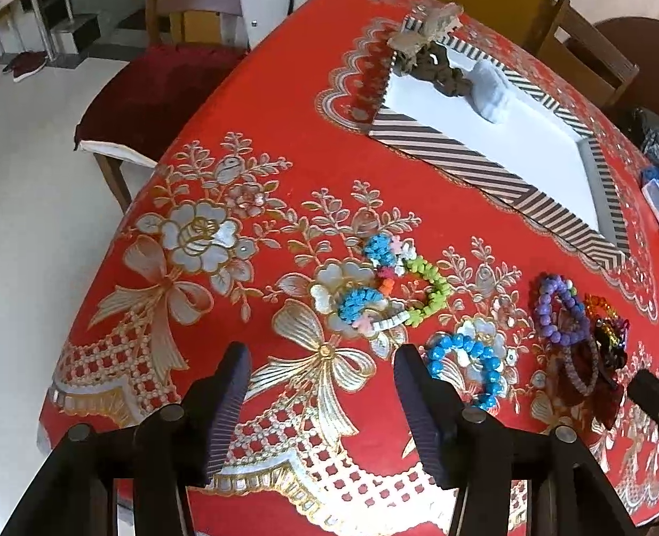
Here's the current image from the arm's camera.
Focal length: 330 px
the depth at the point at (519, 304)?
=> 9.3 inches
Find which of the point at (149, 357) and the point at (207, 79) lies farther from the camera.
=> the point at (207, 79)
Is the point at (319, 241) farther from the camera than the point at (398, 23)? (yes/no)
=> no
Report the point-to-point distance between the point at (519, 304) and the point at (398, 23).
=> 16.1 inches
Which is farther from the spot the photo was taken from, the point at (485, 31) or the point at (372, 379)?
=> the point at (485, 31)
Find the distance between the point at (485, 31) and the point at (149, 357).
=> 28.5 inches
